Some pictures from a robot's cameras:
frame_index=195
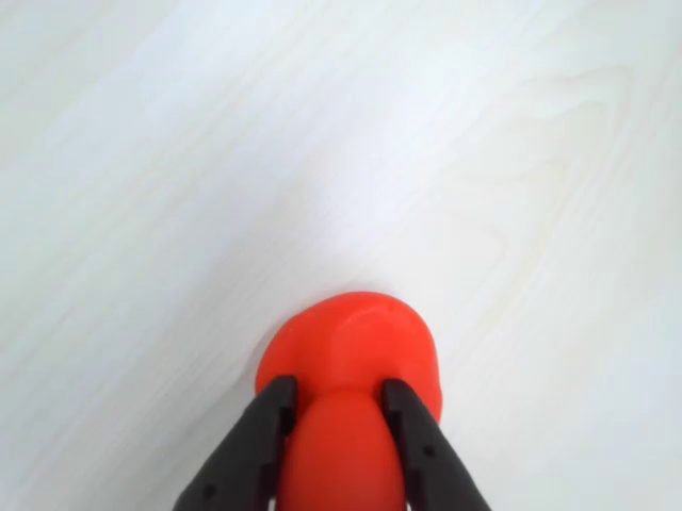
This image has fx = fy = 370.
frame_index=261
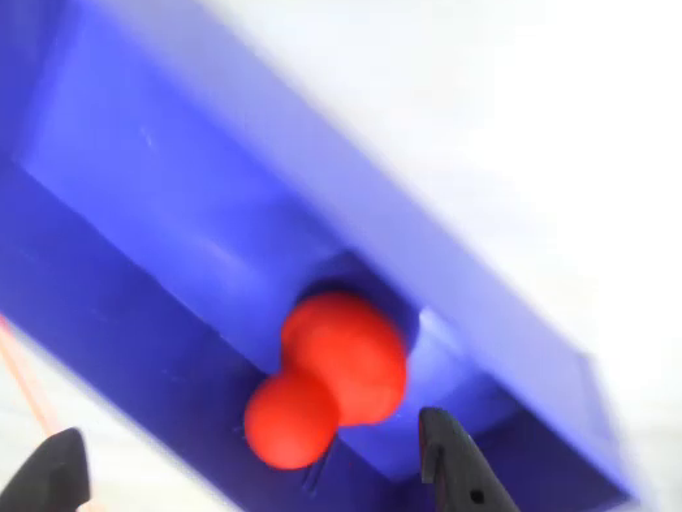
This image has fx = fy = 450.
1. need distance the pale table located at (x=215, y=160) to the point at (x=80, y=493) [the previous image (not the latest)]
about 12.6 centimetres
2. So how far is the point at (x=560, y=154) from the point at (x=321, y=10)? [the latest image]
about 10.3 centimetres
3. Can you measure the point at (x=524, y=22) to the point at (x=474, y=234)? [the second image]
about 7.4 centimetres
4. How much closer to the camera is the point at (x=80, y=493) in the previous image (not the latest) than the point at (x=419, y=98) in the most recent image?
4.8 centimetres
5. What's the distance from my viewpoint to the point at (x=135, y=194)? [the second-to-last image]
about 13.6 centimetres
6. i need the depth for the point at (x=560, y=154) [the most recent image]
about 16.5 centimetres
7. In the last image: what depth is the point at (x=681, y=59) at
about 15.2 centimetres
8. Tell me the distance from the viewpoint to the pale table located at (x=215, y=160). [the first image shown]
about 14.1 centimetres
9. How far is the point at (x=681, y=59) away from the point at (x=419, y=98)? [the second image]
about 8.4 centimetres
